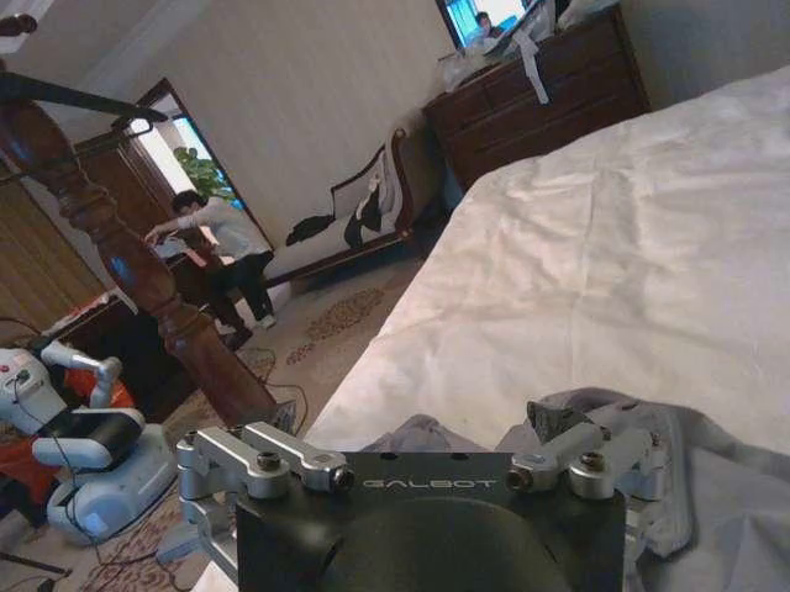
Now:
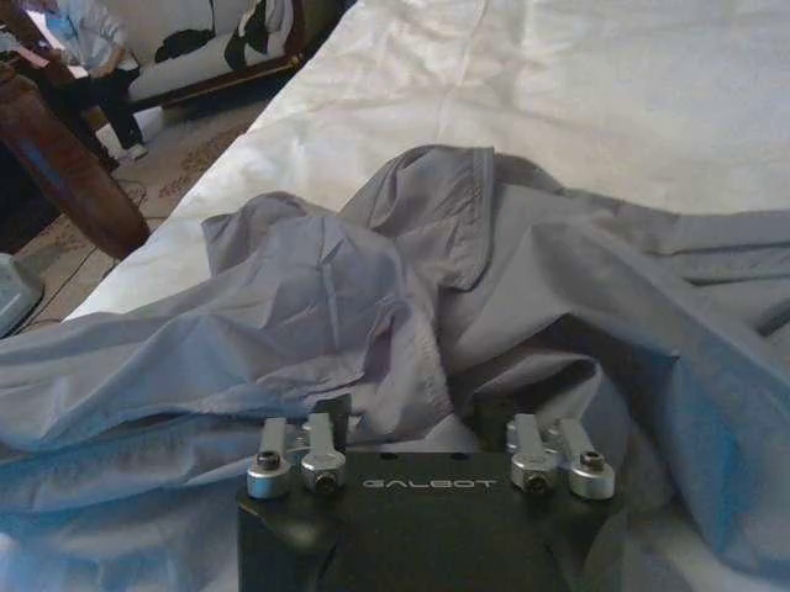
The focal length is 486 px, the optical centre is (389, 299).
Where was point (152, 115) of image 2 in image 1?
[281, 288]
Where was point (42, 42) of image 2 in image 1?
[203, 241]
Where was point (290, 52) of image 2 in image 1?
[401, 228]
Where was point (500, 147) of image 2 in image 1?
[647, 374]
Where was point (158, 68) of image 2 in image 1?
[288, 251]
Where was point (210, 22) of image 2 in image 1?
[331, 209]
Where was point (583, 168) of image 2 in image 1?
[748, 402]
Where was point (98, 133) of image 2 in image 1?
[236, 306]
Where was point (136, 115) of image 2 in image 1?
[268, 290]
